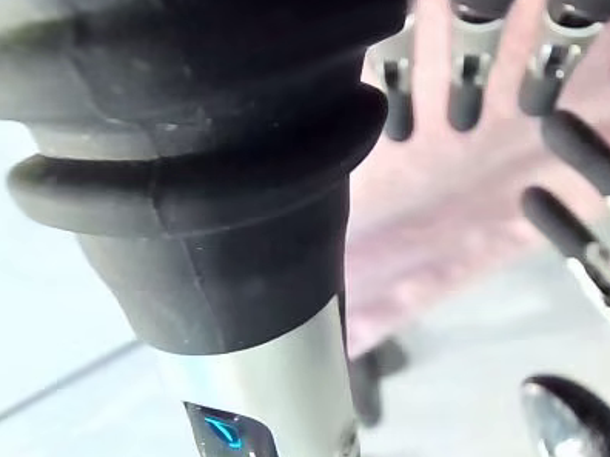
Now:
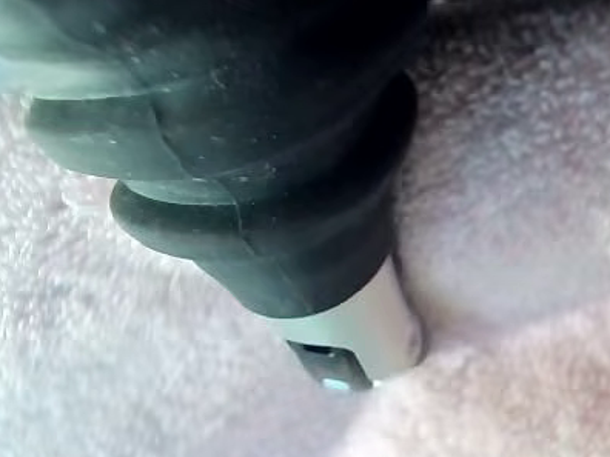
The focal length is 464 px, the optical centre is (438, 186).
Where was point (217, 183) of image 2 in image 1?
moved
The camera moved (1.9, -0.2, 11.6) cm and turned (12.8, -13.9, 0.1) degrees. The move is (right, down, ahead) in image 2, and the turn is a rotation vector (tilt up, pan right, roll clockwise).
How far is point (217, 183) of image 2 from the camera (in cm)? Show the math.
Same point in image 1: it moved, so can't triangulate
Depth ≈ 5.7 cm
